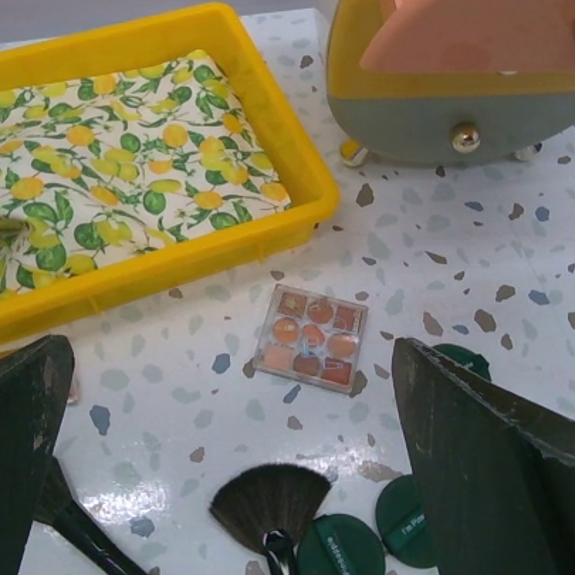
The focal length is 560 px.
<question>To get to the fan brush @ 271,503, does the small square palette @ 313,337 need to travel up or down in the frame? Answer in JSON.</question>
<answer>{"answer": "down"}</answer>
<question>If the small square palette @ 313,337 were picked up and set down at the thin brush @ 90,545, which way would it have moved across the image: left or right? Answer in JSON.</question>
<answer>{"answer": "left"}</answer>
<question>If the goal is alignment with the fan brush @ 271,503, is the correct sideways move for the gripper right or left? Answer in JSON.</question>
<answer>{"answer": "right"}</answer>
